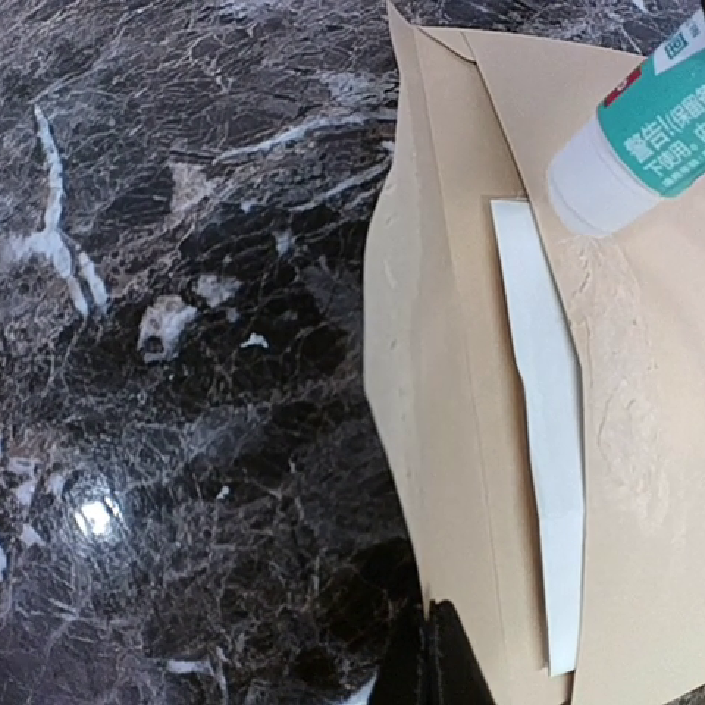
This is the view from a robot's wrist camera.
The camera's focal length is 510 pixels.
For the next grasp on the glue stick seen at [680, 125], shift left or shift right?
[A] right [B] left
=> A
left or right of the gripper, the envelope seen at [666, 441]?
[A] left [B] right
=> B
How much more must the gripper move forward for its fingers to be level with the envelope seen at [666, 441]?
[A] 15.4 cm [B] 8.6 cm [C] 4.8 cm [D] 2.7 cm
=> C
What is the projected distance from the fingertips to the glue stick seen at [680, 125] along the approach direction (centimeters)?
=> 1.6 cm
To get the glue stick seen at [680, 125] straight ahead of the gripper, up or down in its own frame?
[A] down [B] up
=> B
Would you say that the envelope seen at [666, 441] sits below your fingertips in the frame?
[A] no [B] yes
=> A
